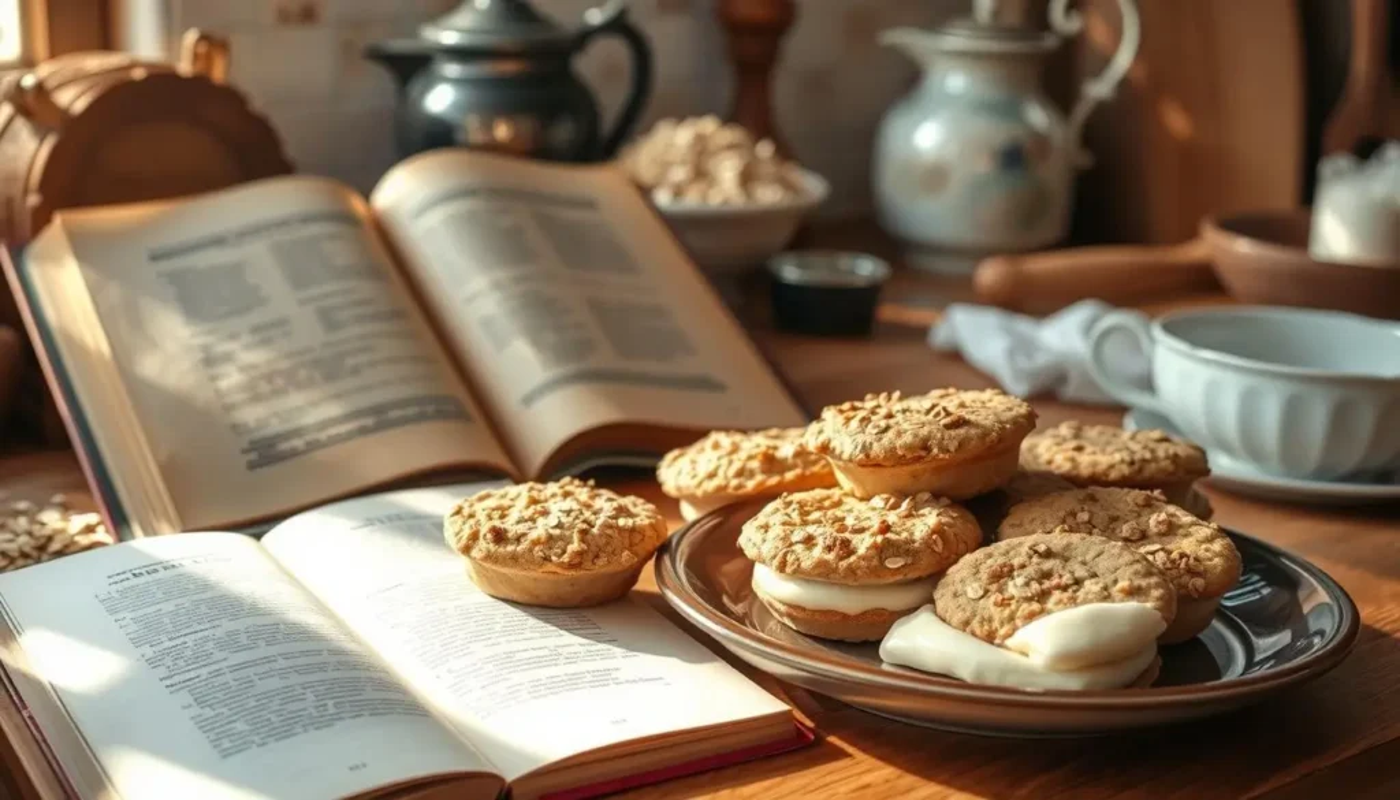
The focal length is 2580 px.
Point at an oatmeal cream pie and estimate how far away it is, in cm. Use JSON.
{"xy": [1042, 616], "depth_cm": 83.4}
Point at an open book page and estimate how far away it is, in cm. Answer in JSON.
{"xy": [503, 644], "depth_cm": 89.1}
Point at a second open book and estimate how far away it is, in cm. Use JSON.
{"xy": [378, 337], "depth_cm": 109.6}
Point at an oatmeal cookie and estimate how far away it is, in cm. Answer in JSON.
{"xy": [924, 442], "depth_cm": 89.5}
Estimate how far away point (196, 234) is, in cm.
112.2
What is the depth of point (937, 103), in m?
1.501
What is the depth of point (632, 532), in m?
0.925
